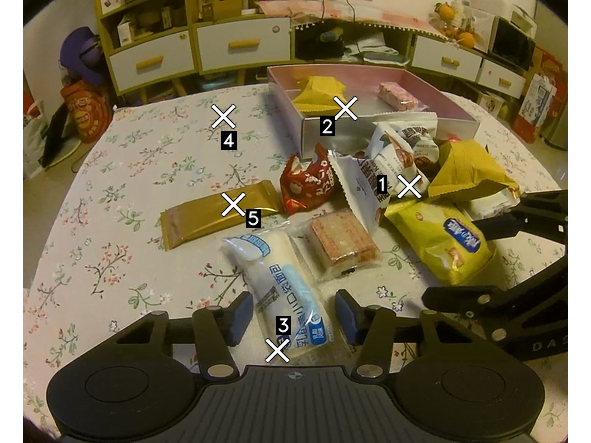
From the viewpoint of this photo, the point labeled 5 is 0.20m away.
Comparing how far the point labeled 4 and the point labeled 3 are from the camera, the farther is the point labeled 4.
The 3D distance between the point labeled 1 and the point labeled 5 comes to 0.14m.
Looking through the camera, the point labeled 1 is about 0.19m away.
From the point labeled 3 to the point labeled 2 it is 0.26m.
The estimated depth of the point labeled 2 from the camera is 0.27m.
